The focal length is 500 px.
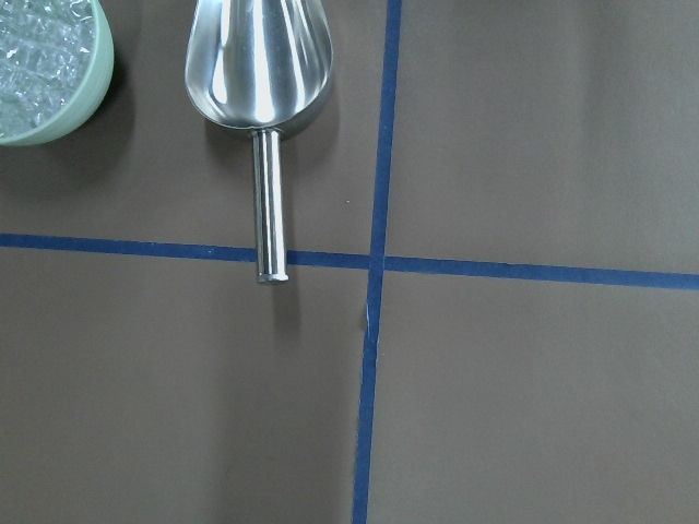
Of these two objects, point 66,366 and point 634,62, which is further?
point 66,366

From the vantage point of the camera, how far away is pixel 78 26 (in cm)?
33.7

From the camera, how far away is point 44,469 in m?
0.360

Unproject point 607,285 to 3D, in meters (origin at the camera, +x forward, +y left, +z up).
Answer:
(0.333, -0.170, -0.017)

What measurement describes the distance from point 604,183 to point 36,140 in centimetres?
37.4

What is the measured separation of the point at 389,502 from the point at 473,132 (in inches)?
10.12

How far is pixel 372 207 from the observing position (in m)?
0.350

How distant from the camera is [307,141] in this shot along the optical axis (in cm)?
35.7

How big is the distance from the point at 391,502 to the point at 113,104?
1.133 ft

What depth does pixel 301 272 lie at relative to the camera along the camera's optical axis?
35.2 centimetres

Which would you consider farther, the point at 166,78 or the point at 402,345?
the point at 166,78

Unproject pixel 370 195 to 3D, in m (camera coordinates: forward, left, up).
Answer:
(0.351, -0.014, 0.045)

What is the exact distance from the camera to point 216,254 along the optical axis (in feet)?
1.177

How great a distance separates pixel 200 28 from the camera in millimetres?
336

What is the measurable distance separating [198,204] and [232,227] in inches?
1.19

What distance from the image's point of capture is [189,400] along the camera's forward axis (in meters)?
0.354

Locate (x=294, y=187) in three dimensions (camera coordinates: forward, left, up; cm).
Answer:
(35.6, 4.0, 5.2)

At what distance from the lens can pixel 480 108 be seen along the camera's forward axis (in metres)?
0.348

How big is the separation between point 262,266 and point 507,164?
17.9 centimetres

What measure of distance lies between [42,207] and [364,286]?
246mm

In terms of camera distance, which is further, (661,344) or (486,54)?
(486,54)
